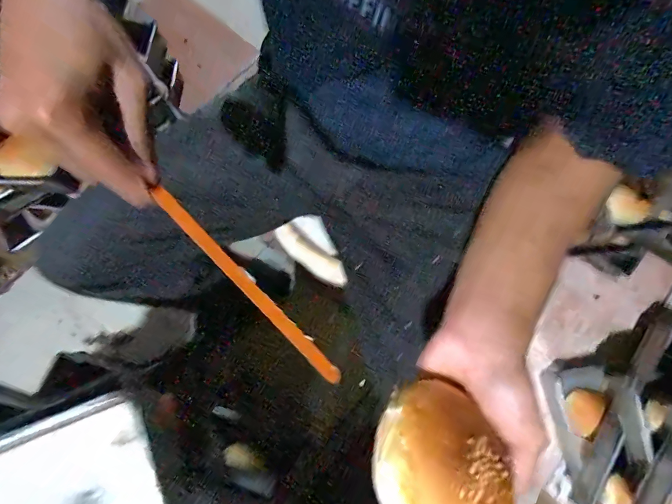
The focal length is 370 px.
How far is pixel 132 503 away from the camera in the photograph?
30.4 cm

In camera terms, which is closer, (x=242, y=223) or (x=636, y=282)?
(x=242, y=223)

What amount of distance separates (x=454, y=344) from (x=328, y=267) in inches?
11.32

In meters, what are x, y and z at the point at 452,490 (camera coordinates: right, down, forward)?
(0.064, 0.132, 0.219)

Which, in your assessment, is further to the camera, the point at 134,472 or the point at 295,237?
the point at 295,237

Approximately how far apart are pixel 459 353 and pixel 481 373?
0.019 m

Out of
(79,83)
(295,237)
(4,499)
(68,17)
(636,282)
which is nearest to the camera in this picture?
(79,83)

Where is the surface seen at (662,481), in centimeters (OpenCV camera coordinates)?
(50.7, 35.5, 62.8)

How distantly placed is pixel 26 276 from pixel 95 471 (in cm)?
30.4

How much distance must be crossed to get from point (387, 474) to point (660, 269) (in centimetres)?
102.9

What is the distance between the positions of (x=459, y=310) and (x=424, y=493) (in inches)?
4.83

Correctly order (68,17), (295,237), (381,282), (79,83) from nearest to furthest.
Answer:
(79,83) < (68,17) < (381,282) < (295,237)

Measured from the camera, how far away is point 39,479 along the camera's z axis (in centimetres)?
29.2

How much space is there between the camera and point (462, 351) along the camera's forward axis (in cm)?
26.9

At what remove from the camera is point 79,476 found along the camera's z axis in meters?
0.299

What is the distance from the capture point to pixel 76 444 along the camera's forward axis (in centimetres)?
29.6

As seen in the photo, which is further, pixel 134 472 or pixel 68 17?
pixel 134 472

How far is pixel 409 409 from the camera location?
0.807 ft

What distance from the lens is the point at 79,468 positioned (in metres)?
0.299

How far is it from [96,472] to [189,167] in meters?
0.308

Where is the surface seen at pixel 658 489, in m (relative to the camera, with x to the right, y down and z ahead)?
(0.496, 0.364, 0.622)

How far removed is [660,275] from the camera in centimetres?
93.2

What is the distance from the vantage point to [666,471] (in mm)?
633
